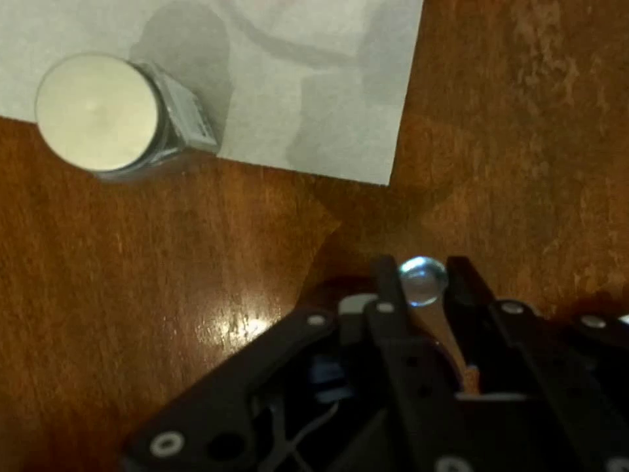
which is deeper the white sheet at column 328, row 124 or the pale lid at column 97, row 111 Answer: The white sheet.
Estimate the camera's range to the spot at column 33, row 189. Answer: Roughly 0.285 metres.
What's the camera's distance to the spot at column 447, row 416? Answer: Roughly 0.079 metres.
How far is the white sheet at column 328, row 124 away from the spot at column 542, row 140? Answer: Roughly 0.132 metres.
